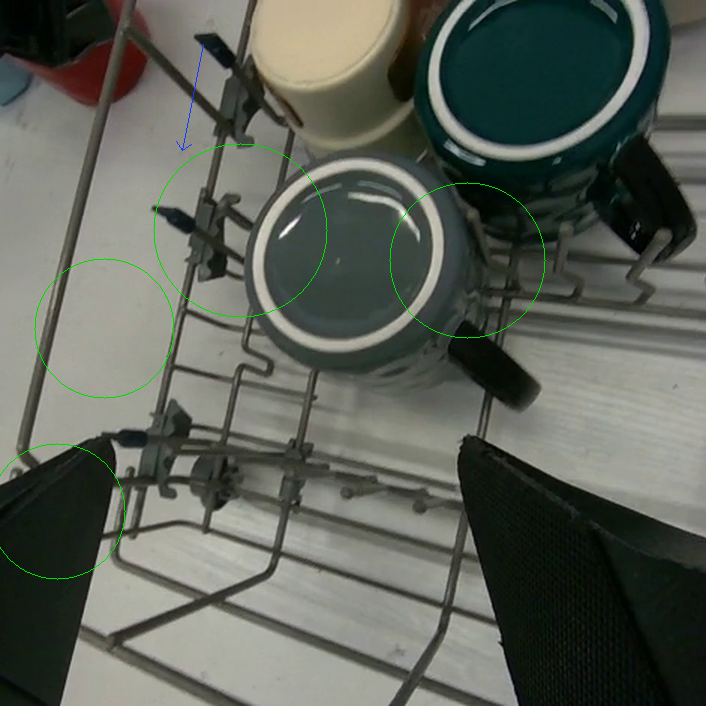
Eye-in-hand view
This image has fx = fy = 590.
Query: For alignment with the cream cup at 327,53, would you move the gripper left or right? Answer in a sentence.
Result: Compared with the jaws, the cream cup at 327,53 is off to the right.
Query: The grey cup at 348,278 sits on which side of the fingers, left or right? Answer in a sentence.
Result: With respect to the fingers, the grey cup at 348,278 is located on the right.
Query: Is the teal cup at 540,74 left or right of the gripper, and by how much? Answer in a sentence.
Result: The off-center distance of the teal cup at 540,74 from the gripper centerline is 8.6 cm right.
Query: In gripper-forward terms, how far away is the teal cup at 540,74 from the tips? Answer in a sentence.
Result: Along the gripper's pointing direction, the teal cup at 540,74 lies ahead of the fingertips by 12.1 cm.
